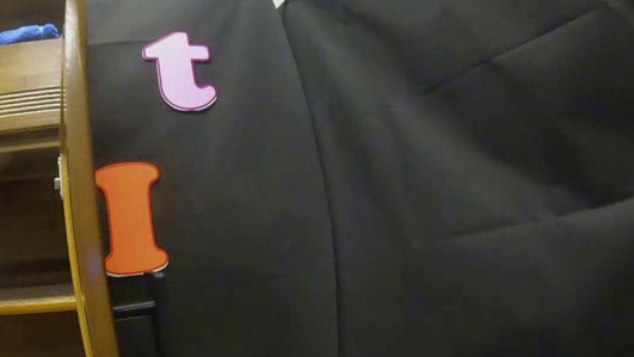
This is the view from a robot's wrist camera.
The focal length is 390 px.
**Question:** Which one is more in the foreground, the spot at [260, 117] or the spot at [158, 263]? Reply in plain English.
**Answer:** Checking the spot at [260, 117] against the spot at [158, 263], the one with less depth is the spot at [158, 263].

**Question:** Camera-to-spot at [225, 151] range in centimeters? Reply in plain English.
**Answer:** Looking through the camera, the spot at [225, 151] is about 105.5 centimetres away.

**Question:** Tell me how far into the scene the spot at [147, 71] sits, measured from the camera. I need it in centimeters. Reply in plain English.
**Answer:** The camera depth at the spot at [147, 71] is 100.1 centimetres.

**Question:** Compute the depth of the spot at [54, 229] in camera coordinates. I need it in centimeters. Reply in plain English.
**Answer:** The range from the camera to the spot at [54, 229] is 59.9 centimetres.

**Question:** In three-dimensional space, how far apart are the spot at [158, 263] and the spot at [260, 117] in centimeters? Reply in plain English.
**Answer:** The distance separating the spot at [158, 263] and the spot at [260, 117] is roughly 56.5 centimetres.

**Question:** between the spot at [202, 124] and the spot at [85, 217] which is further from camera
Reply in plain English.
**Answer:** Between the spot at [85, 217] and the spot at [202, 124], the one that lies farther from the camera is the spot at [202, 124].

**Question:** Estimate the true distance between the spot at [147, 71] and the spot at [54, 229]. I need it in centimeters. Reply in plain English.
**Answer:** The real-world distance between the spot at [147, 71] and the spot at [54, 229] is approximately 62.7 centimetres.

